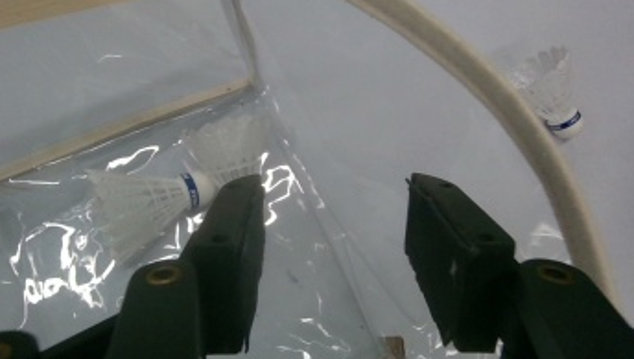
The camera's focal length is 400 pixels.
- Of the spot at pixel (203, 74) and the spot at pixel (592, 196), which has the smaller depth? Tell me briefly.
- The spot at pixel (203, 74).
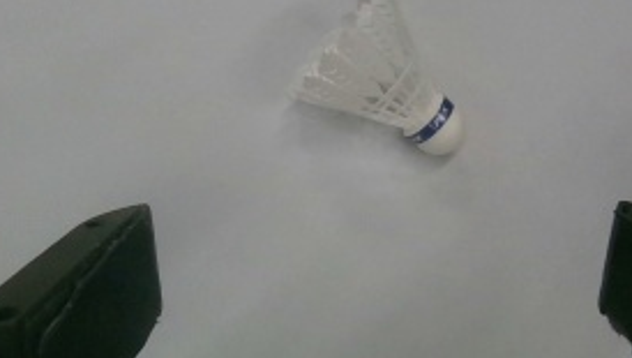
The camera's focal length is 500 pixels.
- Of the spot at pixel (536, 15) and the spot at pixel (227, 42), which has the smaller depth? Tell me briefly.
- The spot at pixel (227, 42).
